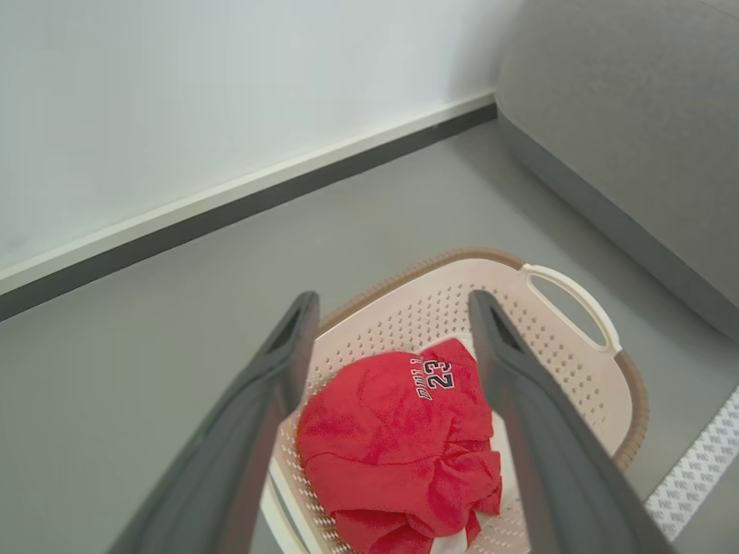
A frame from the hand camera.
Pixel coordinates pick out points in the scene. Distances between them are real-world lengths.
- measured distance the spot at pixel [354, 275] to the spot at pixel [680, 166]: 407 millimetres.
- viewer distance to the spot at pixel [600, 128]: 443 millimetres.
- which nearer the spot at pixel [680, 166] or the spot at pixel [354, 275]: The spot at pixel [680, 166].
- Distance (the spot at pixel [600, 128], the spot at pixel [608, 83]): 49 millimetres.
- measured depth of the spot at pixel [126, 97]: 407 millimetres.
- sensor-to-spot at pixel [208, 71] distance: 436 millimetres.
